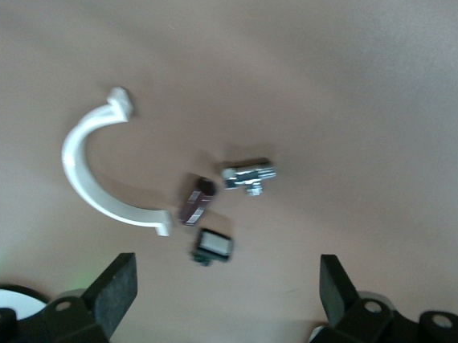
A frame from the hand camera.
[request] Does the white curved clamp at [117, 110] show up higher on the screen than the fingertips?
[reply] Yes
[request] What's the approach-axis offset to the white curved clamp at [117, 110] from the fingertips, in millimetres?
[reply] ~152mm
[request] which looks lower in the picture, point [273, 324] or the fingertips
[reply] Point [273, 324]
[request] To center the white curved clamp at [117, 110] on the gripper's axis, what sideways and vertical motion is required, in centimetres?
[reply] Left by 11.9cm; up by 9.2cm
